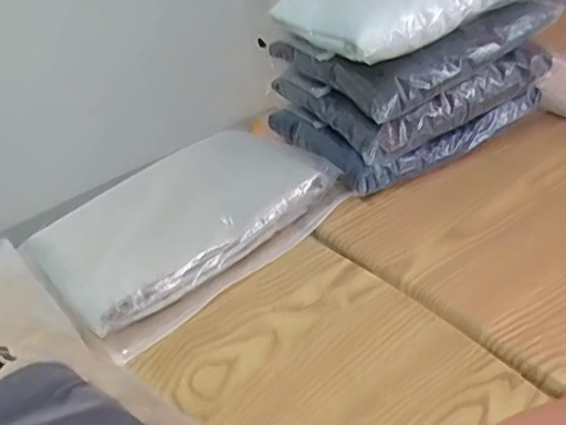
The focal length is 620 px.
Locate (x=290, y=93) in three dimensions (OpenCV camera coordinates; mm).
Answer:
(10, -156, 821)

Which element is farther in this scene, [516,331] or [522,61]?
[522,61]

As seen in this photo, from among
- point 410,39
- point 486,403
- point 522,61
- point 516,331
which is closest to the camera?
point 486,403

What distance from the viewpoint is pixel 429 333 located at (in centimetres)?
55.3

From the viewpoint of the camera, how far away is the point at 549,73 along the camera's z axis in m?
0.81

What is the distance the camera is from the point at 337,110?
0.73 metres

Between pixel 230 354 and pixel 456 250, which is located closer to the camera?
pixel 230 354

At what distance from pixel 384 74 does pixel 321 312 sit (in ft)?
0.87

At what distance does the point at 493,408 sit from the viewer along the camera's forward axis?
1.570ft

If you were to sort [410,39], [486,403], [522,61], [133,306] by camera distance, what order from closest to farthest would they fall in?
[486,403] < [133,306] < [410,39] < [522,61]

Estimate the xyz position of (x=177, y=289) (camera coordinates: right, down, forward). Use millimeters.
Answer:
(-104, 76, 623)

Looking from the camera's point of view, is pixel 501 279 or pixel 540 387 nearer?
pixel 540 387

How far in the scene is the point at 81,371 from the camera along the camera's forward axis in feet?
1.72

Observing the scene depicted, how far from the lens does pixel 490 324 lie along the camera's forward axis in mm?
547

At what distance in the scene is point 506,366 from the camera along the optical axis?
1.690ft

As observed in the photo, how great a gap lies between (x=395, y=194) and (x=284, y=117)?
0.637 feet

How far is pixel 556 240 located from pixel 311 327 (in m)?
0.27

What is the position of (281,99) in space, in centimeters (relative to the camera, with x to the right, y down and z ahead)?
(-0.2, -15.4, 85.0)

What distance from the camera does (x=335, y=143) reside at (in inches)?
29.68

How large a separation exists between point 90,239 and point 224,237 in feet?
0.44

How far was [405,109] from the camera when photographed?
0.67 metres

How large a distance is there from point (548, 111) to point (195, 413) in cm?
62.7

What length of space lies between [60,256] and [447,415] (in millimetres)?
405
